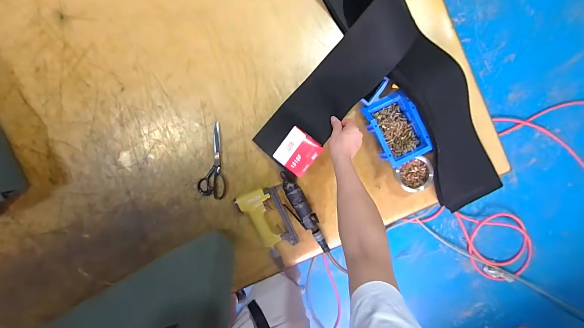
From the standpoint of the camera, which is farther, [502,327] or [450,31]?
[502,327]

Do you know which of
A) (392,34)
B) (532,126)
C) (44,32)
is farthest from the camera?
(532,126)

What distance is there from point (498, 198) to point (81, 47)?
6.032ft

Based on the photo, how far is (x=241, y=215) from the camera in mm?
856

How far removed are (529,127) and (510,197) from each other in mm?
356

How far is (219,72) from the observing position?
839 mm

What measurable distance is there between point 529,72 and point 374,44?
1183 millimetres

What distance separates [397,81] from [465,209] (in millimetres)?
976

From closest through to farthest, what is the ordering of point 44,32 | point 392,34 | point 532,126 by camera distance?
point 392,34 < point 44,32 < point 532,126

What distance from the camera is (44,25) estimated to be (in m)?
0.821

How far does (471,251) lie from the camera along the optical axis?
147.0 cm

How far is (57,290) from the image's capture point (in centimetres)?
88.1

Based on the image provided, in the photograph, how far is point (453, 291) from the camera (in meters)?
1.492

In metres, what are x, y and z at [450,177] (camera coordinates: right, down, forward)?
(0.461, 0.041, 0.850)

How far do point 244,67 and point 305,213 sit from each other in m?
0.453

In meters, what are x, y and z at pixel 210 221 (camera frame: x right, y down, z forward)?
(-0.241, 0.171, 0.865)

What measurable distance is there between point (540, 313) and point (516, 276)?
0.763 feet

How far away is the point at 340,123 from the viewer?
74.3 centimetres

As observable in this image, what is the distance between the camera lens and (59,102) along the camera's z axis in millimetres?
847

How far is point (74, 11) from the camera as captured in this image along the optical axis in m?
0.824

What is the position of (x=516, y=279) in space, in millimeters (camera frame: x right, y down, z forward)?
(1134, 584, 1478)

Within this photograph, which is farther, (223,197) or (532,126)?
(532,126)
